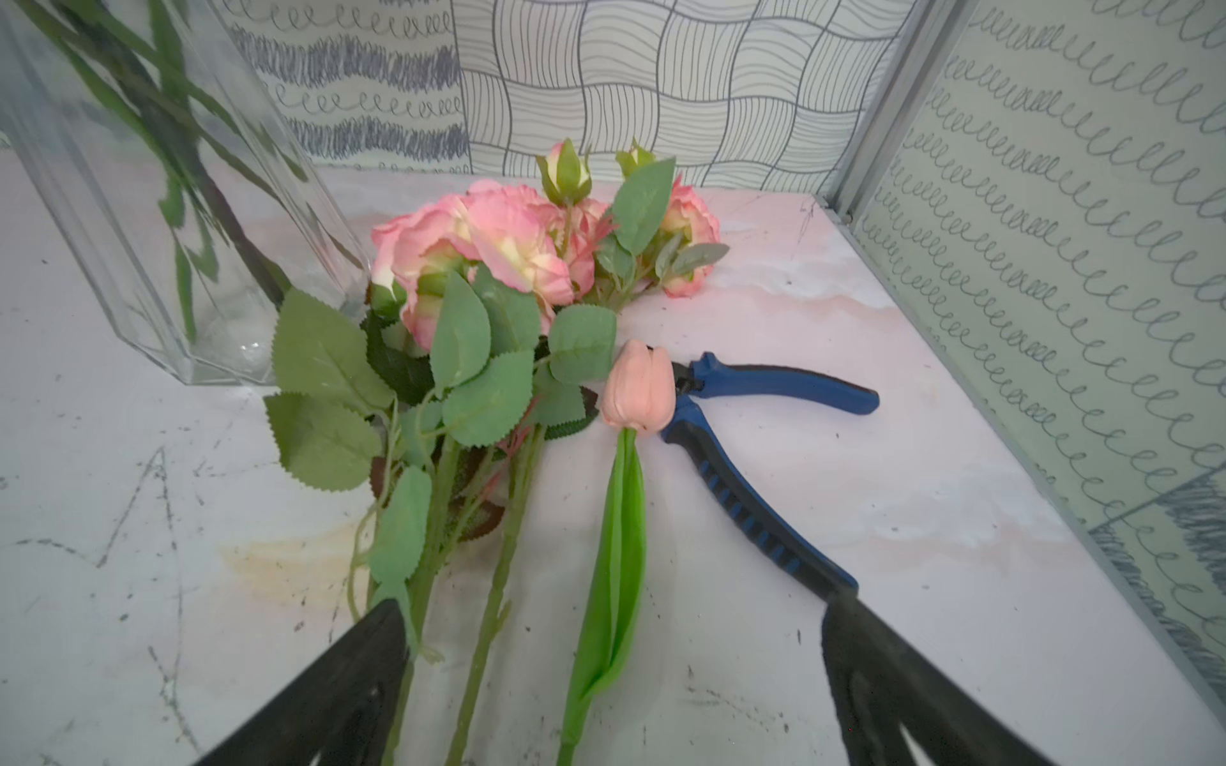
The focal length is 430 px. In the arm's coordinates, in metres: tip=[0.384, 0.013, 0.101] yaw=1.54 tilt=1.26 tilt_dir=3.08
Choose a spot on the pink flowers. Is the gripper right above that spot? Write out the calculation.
Pink flowers: at (477, 244)
Where the gripper would land: (586, 694)
Gap right in the image ≈ -0.055 m
Gap up in the image ≈ 0.124 m
Image right, in the arm's axes = (cos(yaw), sin(yaw)) = (cos(1.54), sin(1.54)) = (0.031, 1.000)
Image up, in the arm's axes = (-sin(yaw), cos(yaw)) = (-1.000, 0.031)
Move = gap right × image right + gap up × image up = -0.055 × (0.031, 1.000) + 0.124 × (-1.000, 0.031) = (-0.126, -0.051) m
New position = tip + move = (0.384, 0.013) + (-0.126, -0.051) = (0.258, -0.038) m
Distance to move = √((-0.126)² + (-0.051)²) = 0.136 m
Lined up (within 0.02 m)? 0.136 ≥ 0.02, so no
